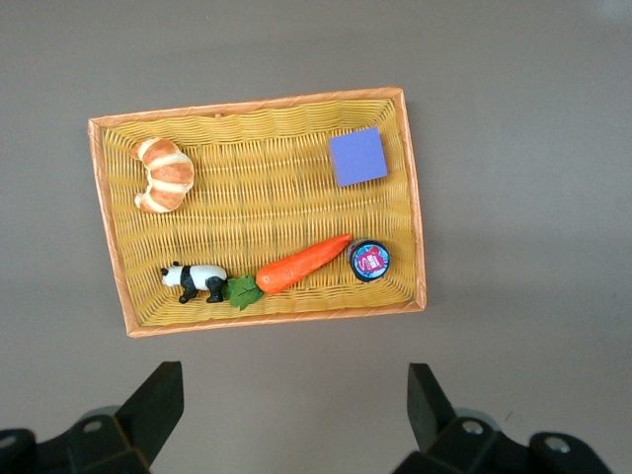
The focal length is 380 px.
> I'd like the distance from the camera to point column 99, row 267. Measure in cm.
55.0 centimeters
> please estimate depth for point column 72, row 279
Measure in cm.
55.2 centimeters
> Calculate the distance from point column 178, row 165 to point column 72, row 279. Measure in cm.
24.2 centimeters
> Report the depth value at point column 596, row 397. Measure in cm.
56.4 centimeters
> Distance of point column 529, row 294 from camera < 100 centimeters?
yep
> What's the distance between point column 227, row 154 and point column 529, row 294? Measure in cm.
47.7 centimeters
